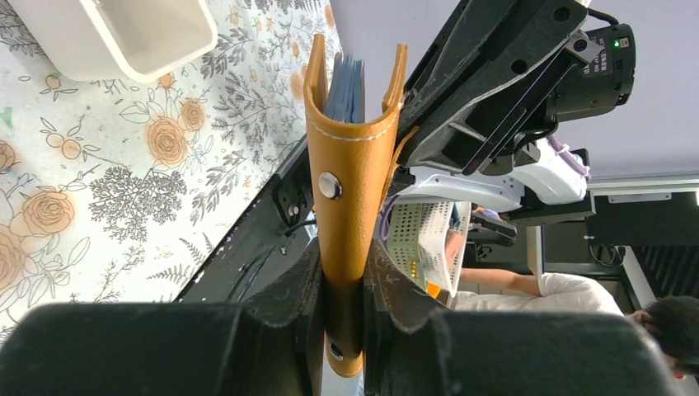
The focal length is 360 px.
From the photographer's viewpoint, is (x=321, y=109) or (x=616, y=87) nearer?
(x=321, y=109)

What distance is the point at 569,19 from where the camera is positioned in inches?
6.69

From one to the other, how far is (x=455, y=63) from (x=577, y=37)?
74 mm

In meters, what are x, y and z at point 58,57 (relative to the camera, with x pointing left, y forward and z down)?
(0.176, 0.211, -0.087)

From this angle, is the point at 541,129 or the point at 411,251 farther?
the point at 411,251

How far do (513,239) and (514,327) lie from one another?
149.7 cm

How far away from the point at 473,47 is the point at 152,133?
9.79 inches

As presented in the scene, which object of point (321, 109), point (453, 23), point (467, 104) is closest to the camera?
point (321, 109)

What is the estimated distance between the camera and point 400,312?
0.238 ft

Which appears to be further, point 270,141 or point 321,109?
point 270,141

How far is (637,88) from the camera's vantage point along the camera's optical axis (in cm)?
62.4

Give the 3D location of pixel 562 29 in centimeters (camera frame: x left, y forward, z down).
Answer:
(-10.3, 17.0, -8.4)

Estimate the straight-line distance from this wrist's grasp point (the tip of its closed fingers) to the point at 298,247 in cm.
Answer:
35.0

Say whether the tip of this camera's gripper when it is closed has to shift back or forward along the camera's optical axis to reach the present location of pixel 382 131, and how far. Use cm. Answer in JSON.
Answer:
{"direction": "back", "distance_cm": 7.3}

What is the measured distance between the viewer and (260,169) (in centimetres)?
42.3

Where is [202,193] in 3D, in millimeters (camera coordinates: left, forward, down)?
(141, 334, -8)

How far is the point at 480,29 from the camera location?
17.8cm

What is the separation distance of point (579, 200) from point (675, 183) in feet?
1.286

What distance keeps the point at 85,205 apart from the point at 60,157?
33mm

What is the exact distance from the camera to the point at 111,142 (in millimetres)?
253

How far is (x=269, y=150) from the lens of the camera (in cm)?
44.3

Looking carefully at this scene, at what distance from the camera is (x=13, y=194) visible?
0.199m

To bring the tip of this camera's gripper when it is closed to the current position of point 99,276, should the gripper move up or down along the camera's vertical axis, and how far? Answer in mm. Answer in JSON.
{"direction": "down", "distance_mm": 32}

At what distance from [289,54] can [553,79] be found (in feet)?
1.280

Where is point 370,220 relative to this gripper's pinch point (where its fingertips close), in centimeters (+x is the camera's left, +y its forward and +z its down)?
(-0.7, -5.6, -1.4)

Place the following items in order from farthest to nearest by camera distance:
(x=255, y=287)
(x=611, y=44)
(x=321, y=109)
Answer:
1. (x=255, y=287)
2. (x=611, y=44)
3. (x=321, y=109)

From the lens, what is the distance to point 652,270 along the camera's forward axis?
13.232 feet
